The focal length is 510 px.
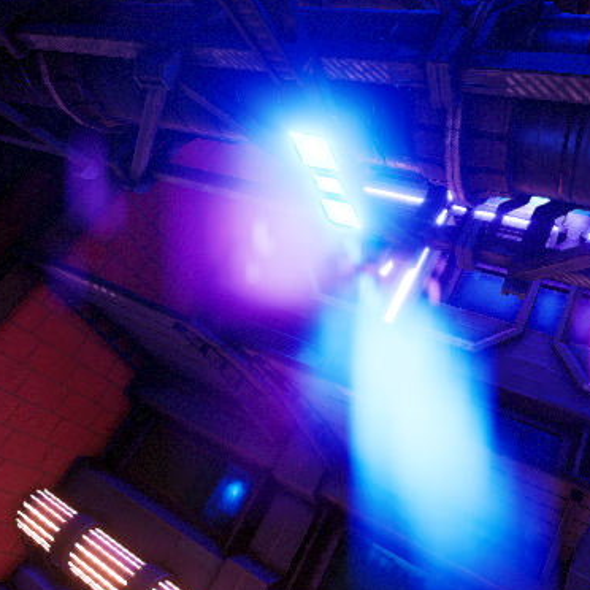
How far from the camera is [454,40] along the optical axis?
2.99 meters

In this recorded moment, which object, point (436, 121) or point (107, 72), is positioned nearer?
point (436, 121)

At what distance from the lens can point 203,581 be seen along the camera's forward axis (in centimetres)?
924

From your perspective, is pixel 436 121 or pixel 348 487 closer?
pixel 436 121

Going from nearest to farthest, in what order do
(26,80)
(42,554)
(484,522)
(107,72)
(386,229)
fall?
(386,229), (107,72), (26,80), (484,522), (42,554)

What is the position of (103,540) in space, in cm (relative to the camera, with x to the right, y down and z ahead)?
(-330, 431, 981)

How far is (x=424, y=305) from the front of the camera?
1042 cm

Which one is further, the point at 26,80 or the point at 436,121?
the point at 26,80

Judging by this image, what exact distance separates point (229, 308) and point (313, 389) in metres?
6.75

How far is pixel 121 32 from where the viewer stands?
478cm

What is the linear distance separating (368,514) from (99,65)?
7.72 m

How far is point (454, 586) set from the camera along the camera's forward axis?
8210mm

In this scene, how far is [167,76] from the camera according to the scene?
4247 mm

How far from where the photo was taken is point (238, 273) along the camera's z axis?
1273cm

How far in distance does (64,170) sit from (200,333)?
5648 millimetres

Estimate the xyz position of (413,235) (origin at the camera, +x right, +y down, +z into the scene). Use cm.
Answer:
(117, -59, 481)

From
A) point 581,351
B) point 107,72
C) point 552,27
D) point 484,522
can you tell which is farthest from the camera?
point 581,351

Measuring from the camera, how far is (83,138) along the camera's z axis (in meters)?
10.9

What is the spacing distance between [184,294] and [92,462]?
4038 mm

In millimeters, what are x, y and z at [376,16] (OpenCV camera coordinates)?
(693, -2334, 4062)

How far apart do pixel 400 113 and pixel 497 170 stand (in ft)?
2.89

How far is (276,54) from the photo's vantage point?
2.02 m

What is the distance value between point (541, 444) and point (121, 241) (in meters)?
8.95
